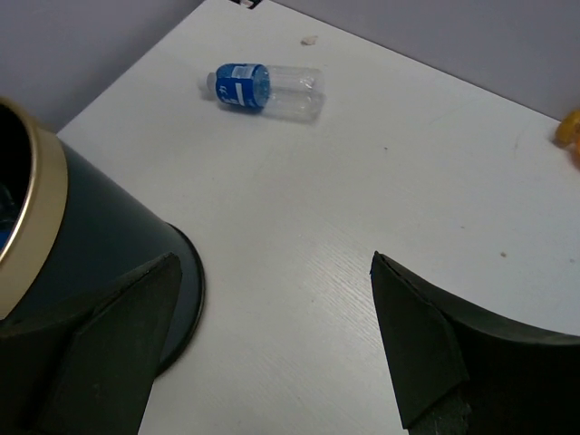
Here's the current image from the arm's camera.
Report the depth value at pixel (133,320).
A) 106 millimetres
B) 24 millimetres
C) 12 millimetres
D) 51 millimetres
A

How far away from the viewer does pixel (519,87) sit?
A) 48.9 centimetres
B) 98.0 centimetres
A

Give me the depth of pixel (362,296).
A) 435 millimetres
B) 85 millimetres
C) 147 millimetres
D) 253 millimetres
A

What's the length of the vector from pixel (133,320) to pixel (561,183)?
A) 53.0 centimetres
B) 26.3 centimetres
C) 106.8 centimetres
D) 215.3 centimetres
A

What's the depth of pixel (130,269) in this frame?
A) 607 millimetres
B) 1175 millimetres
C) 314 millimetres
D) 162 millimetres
C

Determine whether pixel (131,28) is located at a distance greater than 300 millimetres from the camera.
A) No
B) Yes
B

